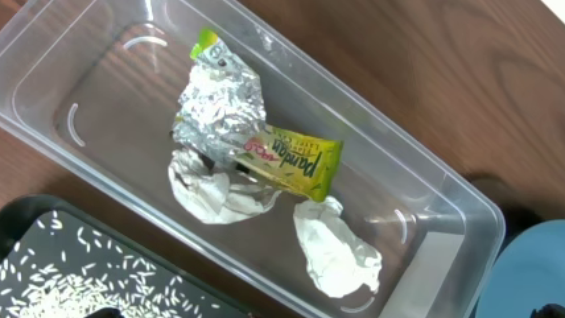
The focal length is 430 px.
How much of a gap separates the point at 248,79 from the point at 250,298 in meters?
0.169

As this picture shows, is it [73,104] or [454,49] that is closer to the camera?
[73,104]

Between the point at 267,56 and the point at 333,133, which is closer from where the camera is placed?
the point at 267,56

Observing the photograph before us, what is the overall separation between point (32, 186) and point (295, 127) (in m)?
0.193

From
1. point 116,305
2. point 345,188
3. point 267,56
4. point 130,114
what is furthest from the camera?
point 345,188

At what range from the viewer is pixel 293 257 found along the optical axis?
348 mm

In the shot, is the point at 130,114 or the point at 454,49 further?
the point at 454,49

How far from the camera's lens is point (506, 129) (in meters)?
0.422

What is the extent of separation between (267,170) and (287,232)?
0.214ft

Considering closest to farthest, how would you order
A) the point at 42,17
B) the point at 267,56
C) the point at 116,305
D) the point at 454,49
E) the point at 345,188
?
1. the point at 42,17
2. the point at 267,56
3. the point at 116,305
4. the point at 345,188
5. the point at 454,49

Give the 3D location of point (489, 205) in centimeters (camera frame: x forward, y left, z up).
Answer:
(29.0, -14.7, -3.3)

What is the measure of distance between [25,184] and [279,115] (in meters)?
0.186

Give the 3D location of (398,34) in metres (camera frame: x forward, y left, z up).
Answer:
(0.406, -0.111, 0.119)

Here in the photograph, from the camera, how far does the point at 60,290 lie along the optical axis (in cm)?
30.8

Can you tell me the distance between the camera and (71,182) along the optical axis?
0.322 meters

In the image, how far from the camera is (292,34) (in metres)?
0.380

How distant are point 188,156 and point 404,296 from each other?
0.205 metres

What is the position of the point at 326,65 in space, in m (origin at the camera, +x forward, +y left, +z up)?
(0.384, -0.040, 0.083)

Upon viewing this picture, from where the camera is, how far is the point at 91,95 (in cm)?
33.4

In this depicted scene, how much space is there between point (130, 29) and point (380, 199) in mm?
247

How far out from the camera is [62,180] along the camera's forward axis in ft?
1.054

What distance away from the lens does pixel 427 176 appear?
0.309 metres

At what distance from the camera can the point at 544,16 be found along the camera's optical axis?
45.5cm
